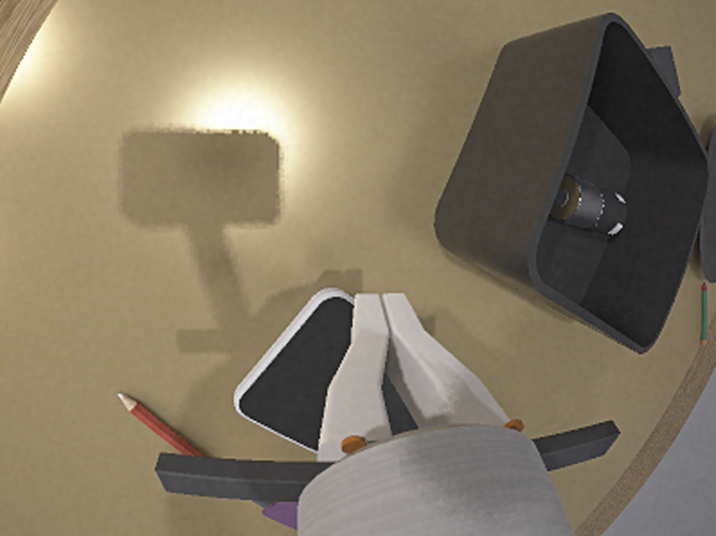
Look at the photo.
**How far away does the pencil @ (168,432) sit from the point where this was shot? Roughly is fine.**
~17 cm

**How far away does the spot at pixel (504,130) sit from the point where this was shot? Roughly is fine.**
~15 cm

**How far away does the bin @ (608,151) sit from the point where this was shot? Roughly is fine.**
~21 cm

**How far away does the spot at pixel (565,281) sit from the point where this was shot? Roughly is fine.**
~23 cm

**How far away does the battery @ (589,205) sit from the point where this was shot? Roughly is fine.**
~18 cm

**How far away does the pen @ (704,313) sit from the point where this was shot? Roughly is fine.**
~34 cm

